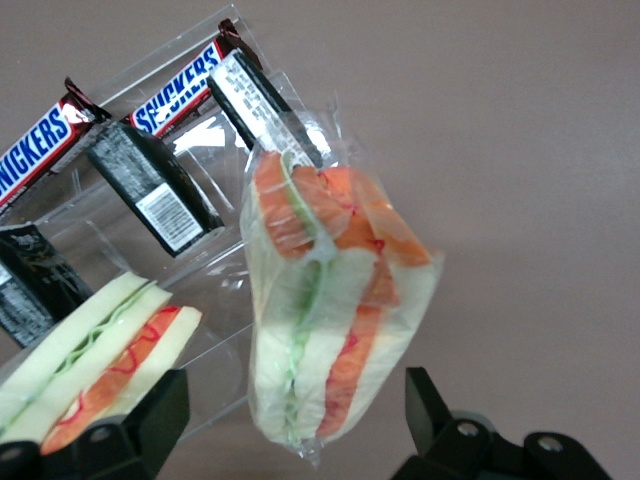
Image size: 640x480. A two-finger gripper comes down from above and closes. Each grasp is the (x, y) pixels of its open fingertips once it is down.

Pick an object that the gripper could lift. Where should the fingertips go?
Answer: [[219, 274], [438, 236]]

